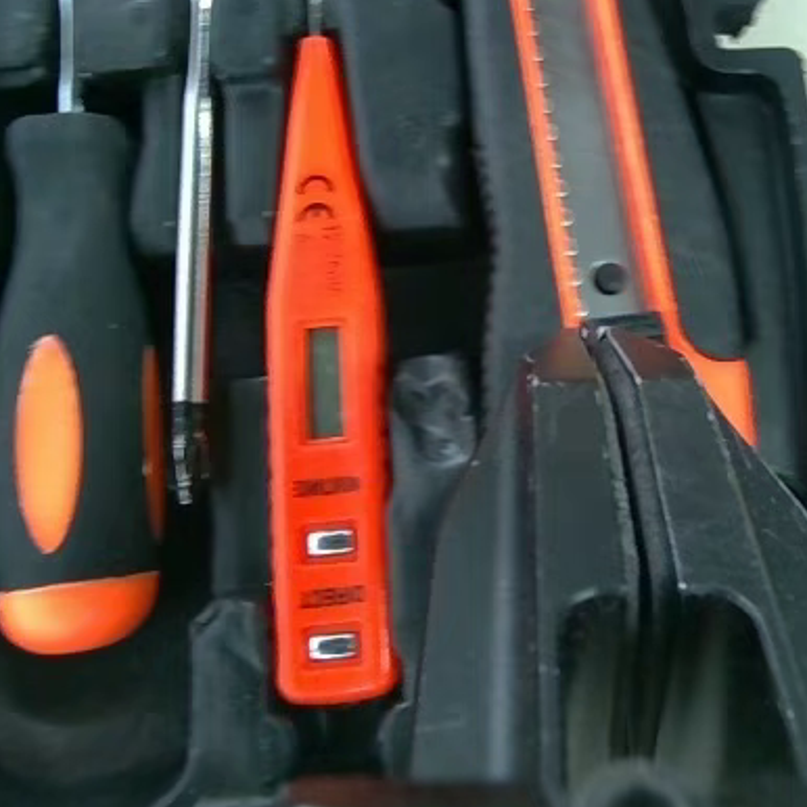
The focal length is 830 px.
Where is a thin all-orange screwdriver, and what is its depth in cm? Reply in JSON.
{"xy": [331, 375], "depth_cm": 12.5}
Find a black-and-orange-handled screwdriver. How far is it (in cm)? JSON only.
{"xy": [67, 414], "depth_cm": 11.9}
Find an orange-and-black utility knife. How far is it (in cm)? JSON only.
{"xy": [557, 82], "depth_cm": 13.1}
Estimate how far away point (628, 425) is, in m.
0.073
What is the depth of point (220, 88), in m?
0.138
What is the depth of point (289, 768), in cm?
11.2
